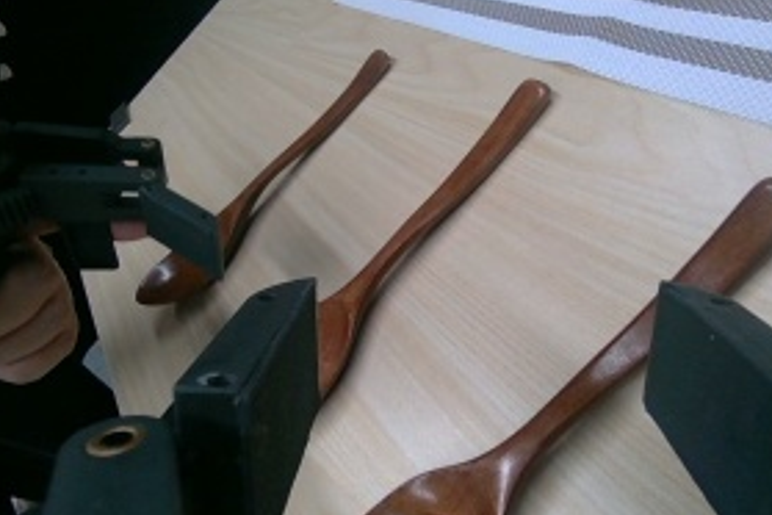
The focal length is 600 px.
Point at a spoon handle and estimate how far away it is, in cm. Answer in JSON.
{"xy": [529, 101], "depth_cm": 23.9}
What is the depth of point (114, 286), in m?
0.377
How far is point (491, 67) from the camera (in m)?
0.274
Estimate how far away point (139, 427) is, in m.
0.069
